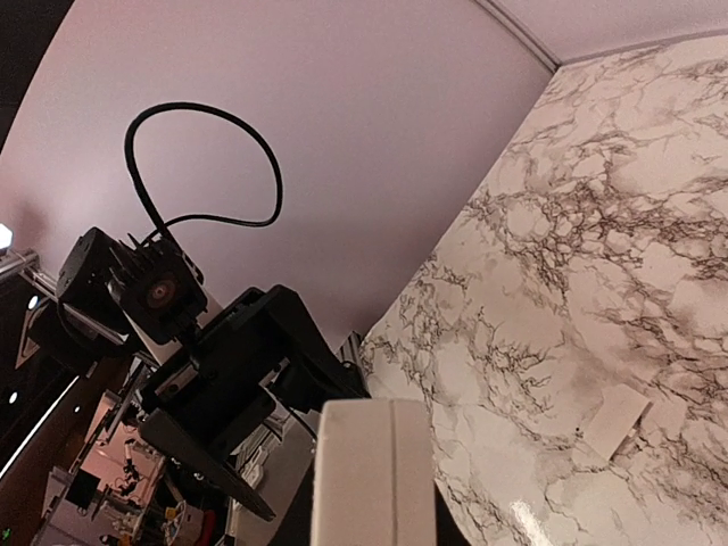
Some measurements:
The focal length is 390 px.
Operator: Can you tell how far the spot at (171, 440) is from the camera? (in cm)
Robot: 16.7 cm
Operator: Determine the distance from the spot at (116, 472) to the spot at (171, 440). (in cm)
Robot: 388.6 cm
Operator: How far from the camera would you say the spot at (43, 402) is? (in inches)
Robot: 139.0 in
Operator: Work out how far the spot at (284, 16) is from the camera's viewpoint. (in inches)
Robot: 24.6 in
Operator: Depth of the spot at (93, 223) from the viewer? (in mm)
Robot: 688 mm
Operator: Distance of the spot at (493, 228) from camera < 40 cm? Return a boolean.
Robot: False
